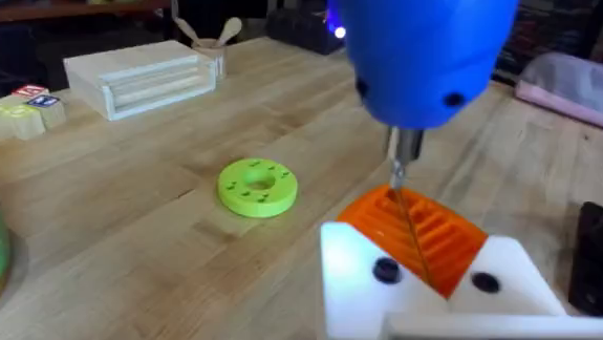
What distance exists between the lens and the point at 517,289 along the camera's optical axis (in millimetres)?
107

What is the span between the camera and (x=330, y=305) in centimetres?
10.0

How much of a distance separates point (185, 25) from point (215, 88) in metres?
0.11

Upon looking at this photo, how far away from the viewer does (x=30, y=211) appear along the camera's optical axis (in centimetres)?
38.3

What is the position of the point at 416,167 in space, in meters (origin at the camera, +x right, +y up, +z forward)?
(0.163, 0.004, 0.540)

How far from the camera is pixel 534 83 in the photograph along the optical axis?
2.542 feet

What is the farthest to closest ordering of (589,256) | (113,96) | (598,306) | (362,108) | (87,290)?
1. (362,108)
2. (113,96)
3. (589,256)
4. (598,306)
5. (87,290)

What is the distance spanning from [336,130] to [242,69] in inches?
10.39

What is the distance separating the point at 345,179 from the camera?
1.622 feet

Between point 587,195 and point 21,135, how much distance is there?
30.00 inches

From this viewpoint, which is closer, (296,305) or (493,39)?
(493,39)

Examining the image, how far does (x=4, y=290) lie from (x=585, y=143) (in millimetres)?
842

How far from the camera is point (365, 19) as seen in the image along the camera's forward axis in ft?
0.31

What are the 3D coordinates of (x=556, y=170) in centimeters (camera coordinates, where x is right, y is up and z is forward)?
(39.1, -0.1, 58.7)

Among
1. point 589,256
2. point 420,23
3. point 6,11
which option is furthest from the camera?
point 6,11

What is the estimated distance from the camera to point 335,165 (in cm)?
51.9

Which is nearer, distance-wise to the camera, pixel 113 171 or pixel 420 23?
pixel 420 23

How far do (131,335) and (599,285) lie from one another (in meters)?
0.43

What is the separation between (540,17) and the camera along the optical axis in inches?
62.78

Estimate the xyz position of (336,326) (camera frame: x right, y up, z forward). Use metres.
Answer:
(0.009, -0.039, 0.093)

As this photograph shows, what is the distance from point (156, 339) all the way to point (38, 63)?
4.779 ft

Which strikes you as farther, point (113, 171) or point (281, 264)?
point (113, 171)

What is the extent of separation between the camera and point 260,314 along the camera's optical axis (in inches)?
12.57
